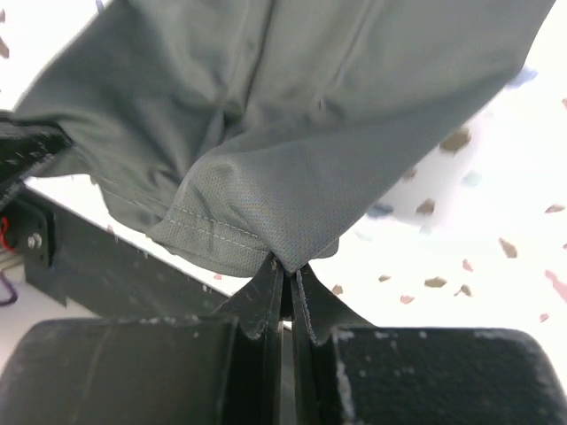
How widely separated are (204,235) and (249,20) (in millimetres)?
137

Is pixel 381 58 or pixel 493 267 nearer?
pixel 381 58

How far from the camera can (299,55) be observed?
20.3cm

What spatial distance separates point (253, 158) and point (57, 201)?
0.982 ft

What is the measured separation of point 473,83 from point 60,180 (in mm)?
355

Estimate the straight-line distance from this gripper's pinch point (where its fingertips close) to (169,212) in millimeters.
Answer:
56

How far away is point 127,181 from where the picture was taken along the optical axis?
0.589ft

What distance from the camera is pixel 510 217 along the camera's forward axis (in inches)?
7.67

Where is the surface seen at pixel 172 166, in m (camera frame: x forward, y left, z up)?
(0.187, 0.064, 0.028)

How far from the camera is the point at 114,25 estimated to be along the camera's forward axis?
218 millimetres

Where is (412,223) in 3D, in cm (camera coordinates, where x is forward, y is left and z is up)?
(21.7, -7.6, -0.3)

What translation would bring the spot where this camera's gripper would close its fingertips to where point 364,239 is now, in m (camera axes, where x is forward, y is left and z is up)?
(0.084, -0.051, 0.004)

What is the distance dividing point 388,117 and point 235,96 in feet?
0.323

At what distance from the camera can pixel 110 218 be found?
1.067 ft

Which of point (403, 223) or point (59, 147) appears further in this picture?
point (403, 223)

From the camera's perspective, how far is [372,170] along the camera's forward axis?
15.6 centimetres

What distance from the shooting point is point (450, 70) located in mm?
172

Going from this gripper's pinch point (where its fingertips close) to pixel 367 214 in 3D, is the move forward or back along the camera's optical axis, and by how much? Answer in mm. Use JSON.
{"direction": "forward", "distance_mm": 79}

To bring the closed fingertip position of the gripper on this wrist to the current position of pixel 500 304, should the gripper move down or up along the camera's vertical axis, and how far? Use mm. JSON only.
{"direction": "down", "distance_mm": 35}

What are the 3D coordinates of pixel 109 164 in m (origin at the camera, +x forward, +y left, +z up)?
(0.178, 0.093, 0.028)

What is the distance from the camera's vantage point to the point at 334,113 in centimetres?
20.1

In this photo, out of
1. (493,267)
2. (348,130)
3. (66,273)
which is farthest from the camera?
(66,273)

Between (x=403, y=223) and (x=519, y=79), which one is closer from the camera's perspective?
(x=519, y=79)

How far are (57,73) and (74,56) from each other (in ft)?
0.064

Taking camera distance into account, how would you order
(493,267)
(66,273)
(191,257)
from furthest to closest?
(66,273)
(493,267)
(191,257)

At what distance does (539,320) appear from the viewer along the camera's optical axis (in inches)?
8.16

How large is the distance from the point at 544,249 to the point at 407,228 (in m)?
0.074
